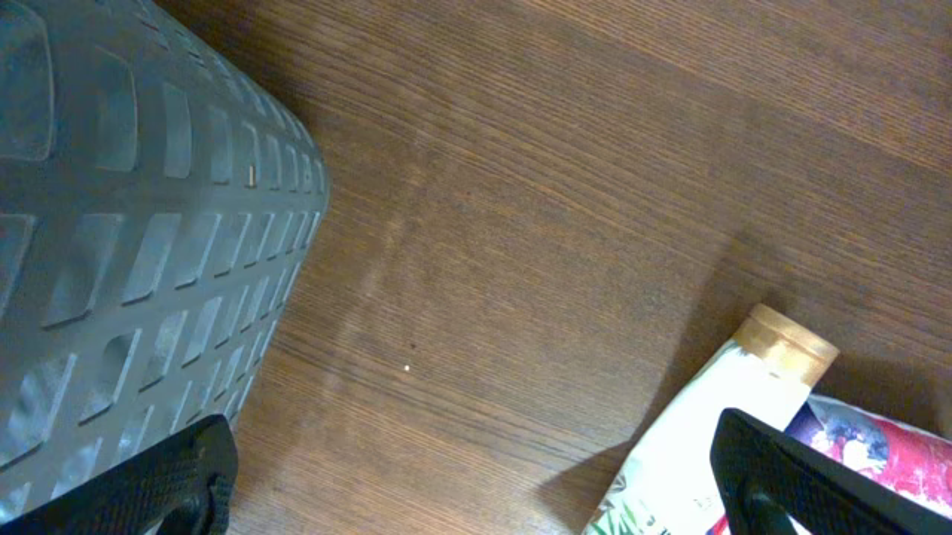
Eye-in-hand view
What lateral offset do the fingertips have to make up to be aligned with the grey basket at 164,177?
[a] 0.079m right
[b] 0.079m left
b
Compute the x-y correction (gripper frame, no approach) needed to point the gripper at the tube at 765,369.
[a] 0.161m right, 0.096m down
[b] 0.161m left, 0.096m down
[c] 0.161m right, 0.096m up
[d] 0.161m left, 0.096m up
a
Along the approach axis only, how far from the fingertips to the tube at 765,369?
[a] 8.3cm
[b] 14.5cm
b
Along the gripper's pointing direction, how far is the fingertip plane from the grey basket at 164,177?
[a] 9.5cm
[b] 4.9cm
b
